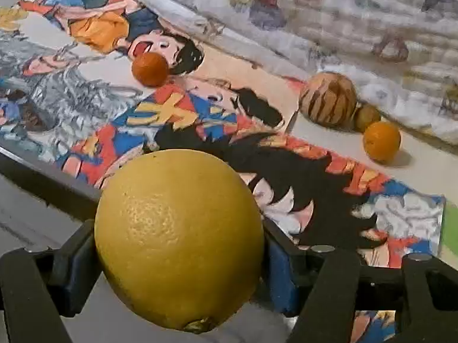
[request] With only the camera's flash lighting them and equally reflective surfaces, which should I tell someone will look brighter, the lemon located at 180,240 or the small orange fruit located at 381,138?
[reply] the lemon
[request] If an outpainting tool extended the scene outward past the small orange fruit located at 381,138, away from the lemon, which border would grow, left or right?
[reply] right
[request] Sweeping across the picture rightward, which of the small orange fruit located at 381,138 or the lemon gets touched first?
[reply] the lemon
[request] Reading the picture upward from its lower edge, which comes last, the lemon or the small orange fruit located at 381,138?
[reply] the small orange fruit
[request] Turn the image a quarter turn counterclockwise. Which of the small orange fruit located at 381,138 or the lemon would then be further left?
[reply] the small orange fruit
